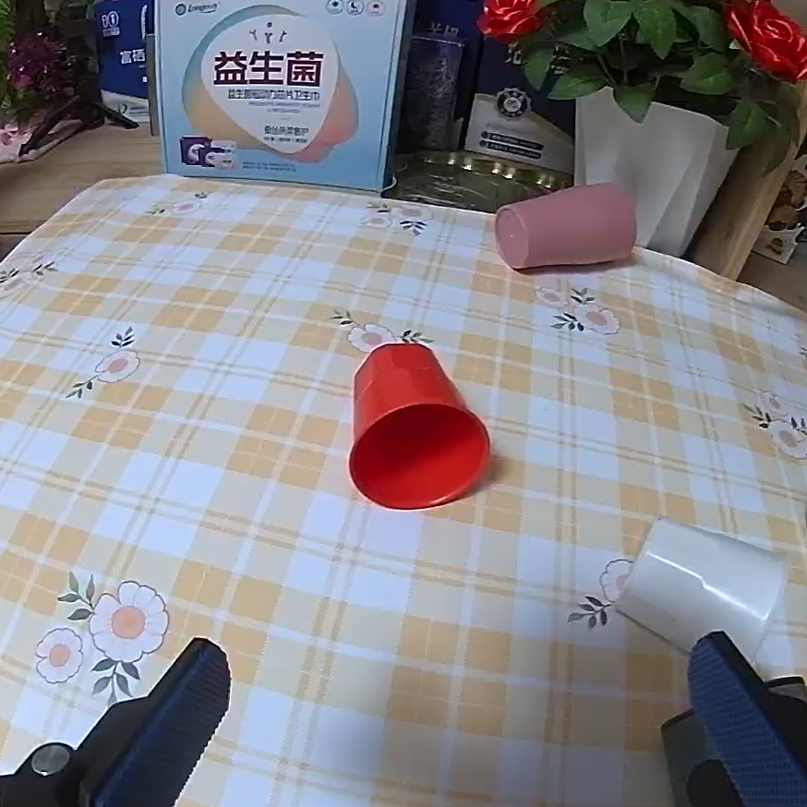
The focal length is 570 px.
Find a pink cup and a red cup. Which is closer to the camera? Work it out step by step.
Pink cup: pixel (579, 226), depth ≈ 41.7 cm
Red cup: pixel (420, 448), depth ≈ 29.8 cm
Compare the depths: 29.8 < 41.7
Closer to the camera: red cup
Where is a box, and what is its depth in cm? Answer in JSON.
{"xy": [276, 77], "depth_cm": 45.3}
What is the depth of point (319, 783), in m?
0.194
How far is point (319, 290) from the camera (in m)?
0.384
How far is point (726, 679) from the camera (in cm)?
9.3
